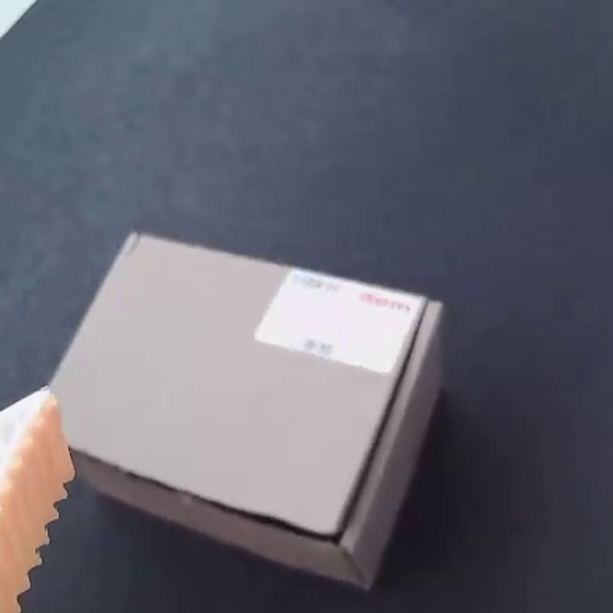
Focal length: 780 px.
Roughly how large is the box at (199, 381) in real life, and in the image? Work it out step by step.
Physical span ≈ 18.9 cm
Endpoints: (73, 341), (419, 451)
Span in the image = sqrt((419 - 73)^2 + (451 - 341)^2) = 363 px
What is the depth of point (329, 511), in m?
0.31
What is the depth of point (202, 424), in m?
0.34
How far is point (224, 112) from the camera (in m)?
0.59
